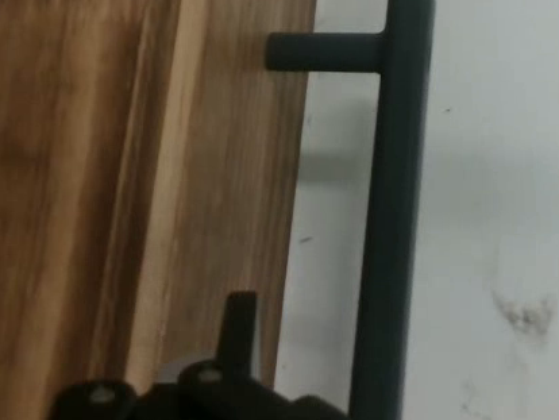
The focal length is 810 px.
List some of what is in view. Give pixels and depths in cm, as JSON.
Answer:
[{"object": "handle", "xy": [397, 208], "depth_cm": 25.3}]

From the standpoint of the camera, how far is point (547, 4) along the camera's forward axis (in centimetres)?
32.4

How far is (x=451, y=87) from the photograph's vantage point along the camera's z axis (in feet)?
1.081

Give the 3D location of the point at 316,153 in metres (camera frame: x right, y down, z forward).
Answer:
(0.016, -0.024, 0.341)

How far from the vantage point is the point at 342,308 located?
1.072ft

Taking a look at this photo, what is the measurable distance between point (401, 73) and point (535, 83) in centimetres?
8.5

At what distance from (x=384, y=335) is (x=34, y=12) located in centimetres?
13.7

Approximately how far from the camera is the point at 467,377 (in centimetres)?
30.8

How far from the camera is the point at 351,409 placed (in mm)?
248

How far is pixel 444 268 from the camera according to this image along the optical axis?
317 millimetres

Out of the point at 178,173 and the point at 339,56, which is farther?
the point at 339,56

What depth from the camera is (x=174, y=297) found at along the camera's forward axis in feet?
0.720

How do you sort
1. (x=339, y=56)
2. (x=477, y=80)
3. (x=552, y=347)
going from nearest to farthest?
(x=339, y=56) → (x=552, y=347) → (x=477, y=80)

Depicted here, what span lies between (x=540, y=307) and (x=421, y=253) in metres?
0.048

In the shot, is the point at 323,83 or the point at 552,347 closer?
the point at 552,347

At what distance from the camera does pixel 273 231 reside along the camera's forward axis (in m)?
0.309

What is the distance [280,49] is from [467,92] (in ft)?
0.298

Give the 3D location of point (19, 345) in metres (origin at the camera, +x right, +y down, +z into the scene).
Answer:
(-0.064, 0.033, 0.208)
